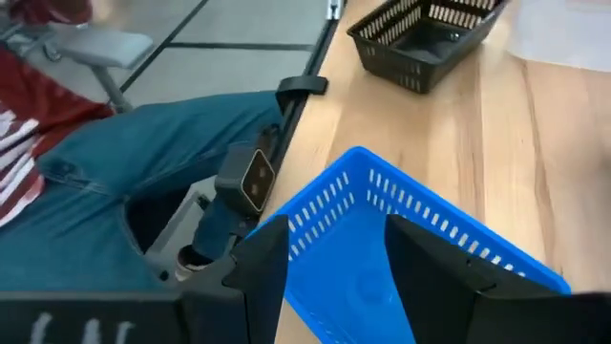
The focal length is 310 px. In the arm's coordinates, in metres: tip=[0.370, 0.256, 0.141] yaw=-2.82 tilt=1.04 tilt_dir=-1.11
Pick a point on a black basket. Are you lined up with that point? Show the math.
Black basket: at (430, 30)
Where the gripper would land if lowered straight down: (368, 319)
Error right in the picture ≈ 0.119 m
Error up in the picture ≈ 0.343 m
Picture right, in the arm's axes = (cos(yaw), sin(yaw)) = (cos(-2.82), sin(-2.82)) = (-0.949, -0.316)
Picture up, in the arm's axes = (-sin(yaw), cos(yaw)) = (0.316, -0.949)
Move = error right × picture right + error up × picture up = 0.119 × (-0.949, -0.316) + 0.343 × (0.316, -0.949) = (-0.005, -0.363) m
Goal = tip + move = (0.370, 0.256) + (-0.005, -0.363) = (0.365, -0.107) m
Length of the move = √((-0.005)² + (-0.363)²) = 0.363 m
Lined up (within 0.02 m)? 0.363 ≥ 0.02, so no
